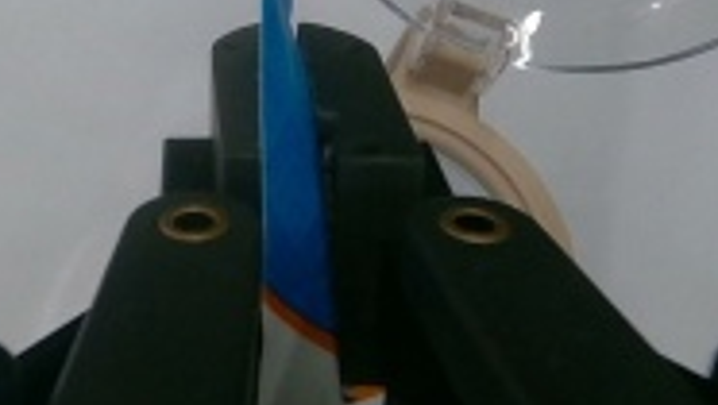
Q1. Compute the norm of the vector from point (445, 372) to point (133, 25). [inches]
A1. About 9 in

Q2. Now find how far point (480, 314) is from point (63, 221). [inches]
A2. About 8 in

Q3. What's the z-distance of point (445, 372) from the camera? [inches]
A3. About 3 in

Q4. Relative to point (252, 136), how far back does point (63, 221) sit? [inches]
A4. About 6 in

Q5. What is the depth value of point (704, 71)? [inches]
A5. About 12 in

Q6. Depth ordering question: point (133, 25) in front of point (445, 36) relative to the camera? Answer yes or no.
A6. No

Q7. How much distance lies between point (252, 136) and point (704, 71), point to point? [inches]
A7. About 10 in

